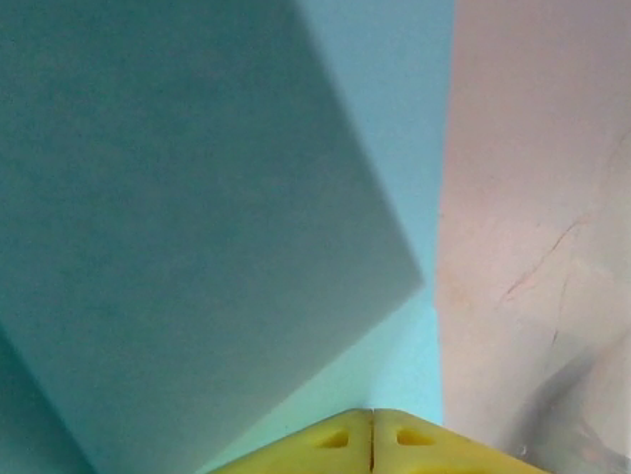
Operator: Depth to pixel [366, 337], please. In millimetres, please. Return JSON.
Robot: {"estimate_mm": 89}
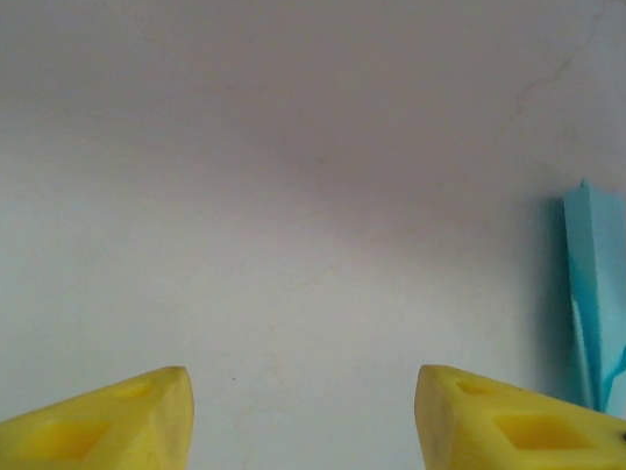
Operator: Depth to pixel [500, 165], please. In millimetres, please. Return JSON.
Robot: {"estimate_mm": 272}
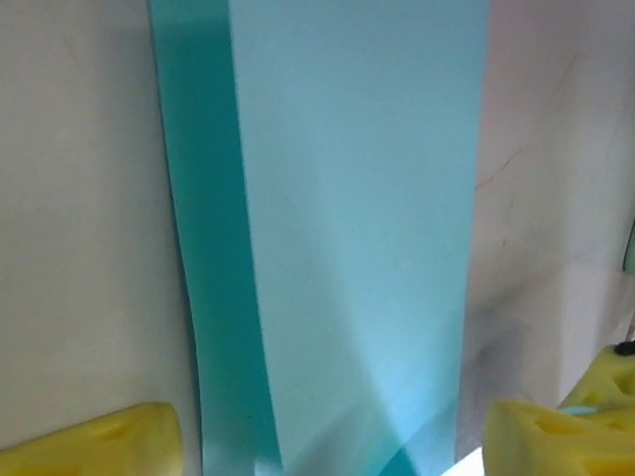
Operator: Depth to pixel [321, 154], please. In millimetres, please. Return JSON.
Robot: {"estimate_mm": 98}
